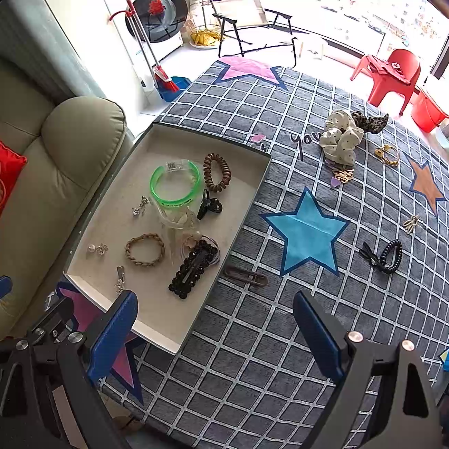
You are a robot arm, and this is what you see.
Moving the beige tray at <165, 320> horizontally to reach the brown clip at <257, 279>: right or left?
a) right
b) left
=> a)
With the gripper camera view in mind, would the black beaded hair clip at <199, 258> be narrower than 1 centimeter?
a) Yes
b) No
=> b)
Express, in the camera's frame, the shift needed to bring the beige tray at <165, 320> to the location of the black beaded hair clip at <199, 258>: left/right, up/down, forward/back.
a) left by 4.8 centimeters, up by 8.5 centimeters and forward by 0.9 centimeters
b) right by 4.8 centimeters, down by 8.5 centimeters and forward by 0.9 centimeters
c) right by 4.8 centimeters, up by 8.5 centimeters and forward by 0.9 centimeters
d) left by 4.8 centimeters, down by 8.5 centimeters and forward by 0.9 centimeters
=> c)
